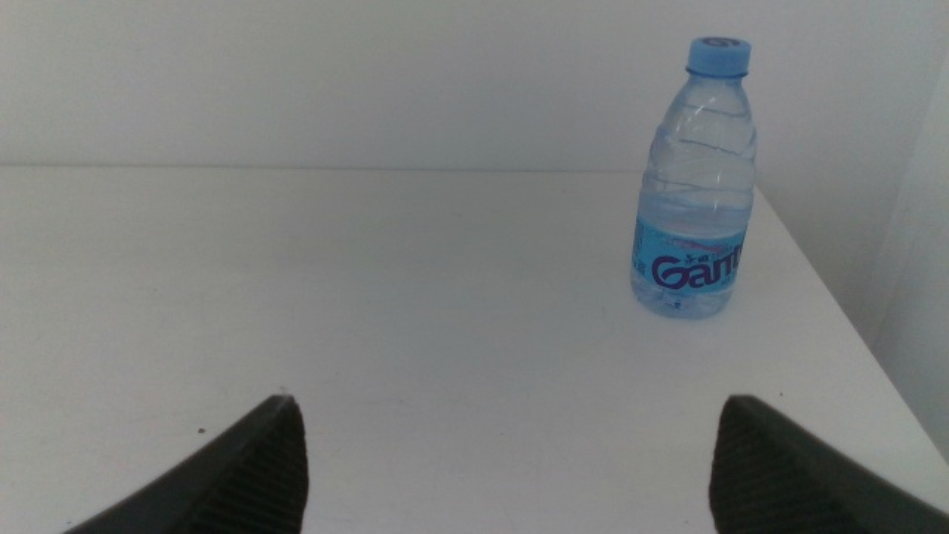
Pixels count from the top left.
* **width of the bottle:** 6.1cm
* **the bottle longest dimension:** 16.6cm
